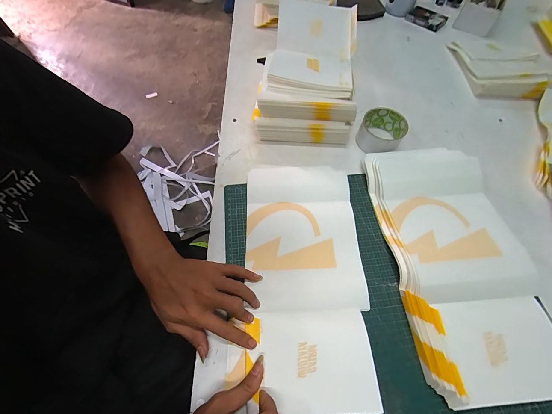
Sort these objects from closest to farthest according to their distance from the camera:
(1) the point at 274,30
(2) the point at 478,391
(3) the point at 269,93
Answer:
(2) the point at 478,391 → (3) the point at 269,93 → (1) the point at 274,30

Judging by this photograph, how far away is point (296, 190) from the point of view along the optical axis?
420 millimetres

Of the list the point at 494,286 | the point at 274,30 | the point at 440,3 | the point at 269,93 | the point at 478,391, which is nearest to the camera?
the point at 478,391

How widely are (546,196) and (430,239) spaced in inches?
10.97

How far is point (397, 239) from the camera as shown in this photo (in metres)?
0.370

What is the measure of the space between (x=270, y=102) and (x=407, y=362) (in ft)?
1.438

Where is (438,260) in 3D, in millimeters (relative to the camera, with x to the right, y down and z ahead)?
(232, 76, 348)

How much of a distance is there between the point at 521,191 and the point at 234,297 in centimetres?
54.2

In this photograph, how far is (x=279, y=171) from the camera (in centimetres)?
44.7

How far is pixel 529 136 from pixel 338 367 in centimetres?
61.3

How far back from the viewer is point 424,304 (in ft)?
1.057

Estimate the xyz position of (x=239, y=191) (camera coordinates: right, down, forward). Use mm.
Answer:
(-66, -28, 428)

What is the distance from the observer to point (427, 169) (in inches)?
16.83

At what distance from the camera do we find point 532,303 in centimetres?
33.7

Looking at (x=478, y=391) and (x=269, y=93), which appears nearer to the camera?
(x=478, y=391)

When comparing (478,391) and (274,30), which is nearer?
(478,391)

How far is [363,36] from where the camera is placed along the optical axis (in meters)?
0.660

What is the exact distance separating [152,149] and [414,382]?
1.461 meters

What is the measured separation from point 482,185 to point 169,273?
531 mm

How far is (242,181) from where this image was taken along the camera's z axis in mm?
434

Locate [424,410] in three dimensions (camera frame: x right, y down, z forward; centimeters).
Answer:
(17.8, 24.5, 29.1)

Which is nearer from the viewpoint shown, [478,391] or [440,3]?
[478,391]

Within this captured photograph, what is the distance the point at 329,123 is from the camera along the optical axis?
0.454m
